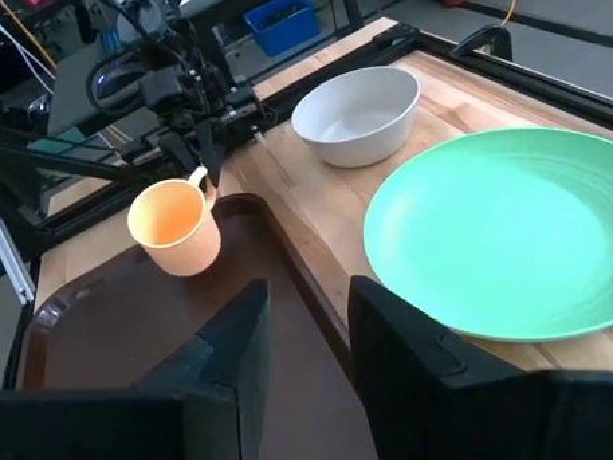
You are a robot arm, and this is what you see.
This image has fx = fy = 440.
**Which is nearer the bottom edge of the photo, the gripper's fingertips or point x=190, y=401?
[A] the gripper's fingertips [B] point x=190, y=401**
[B]

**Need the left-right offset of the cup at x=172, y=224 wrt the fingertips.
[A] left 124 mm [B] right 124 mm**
[A]

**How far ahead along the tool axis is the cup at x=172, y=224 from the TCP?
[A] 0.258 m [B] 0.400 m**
[B]

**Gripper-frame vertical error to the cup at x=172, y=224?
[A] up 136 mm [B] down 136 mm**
[B]

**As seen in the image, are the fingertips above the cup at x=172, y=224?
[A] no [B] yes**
[A]

